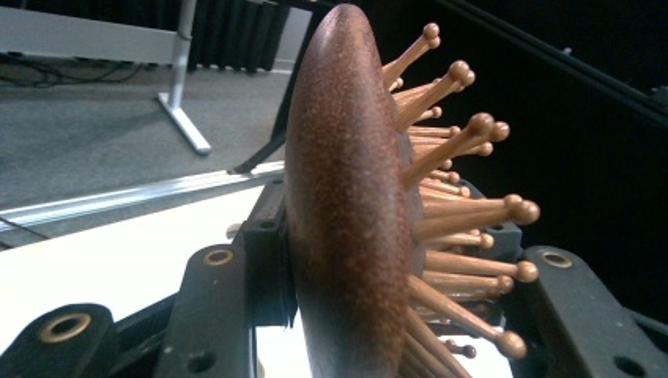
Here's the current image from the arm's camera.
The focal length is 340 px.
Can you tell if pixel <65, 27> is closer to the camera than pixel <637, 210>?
no

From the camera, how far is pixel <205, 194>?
138 centimeters

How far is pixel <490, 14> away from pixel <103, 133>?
153 centimeters

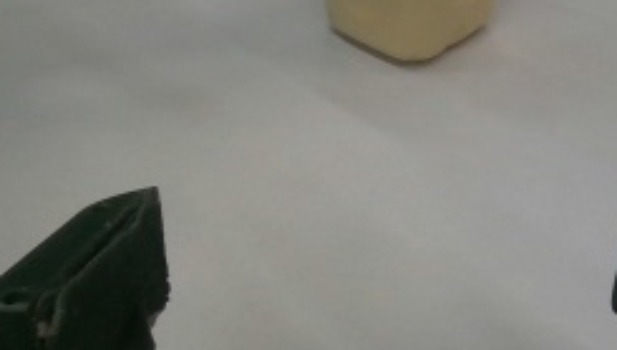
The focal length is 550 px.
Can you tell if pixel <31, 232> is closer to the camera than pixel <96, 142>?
yes

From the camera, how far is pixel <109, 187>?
26 centimeters

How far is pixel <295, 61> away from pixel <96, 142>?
12 centimeters

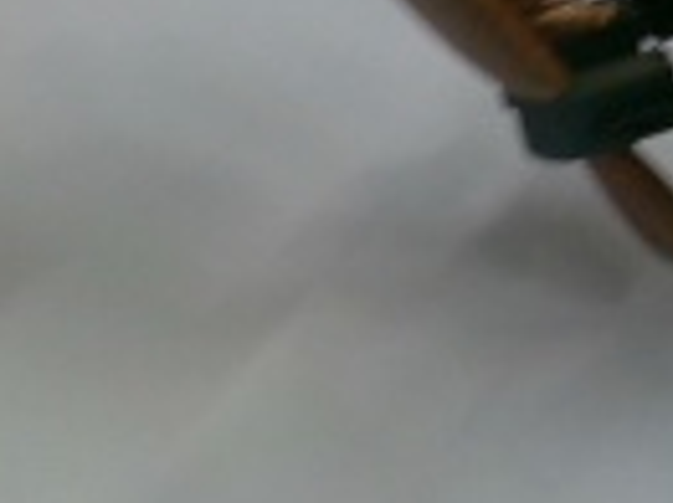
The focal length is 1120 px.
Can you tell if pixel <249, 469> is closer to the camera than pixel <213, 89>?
yes

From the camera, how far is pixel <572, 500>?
34 centimeters

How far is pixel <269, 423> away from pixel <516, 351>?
9 centimeters

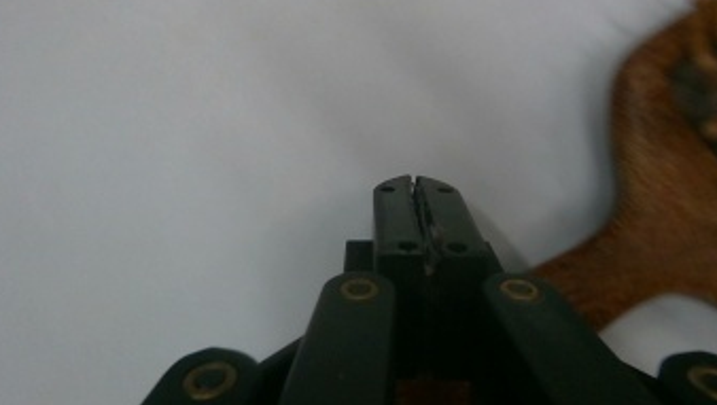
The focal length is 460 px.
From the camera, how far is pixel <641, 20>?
12 centimeters

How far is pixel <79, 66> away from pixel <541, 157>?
13 centimeters

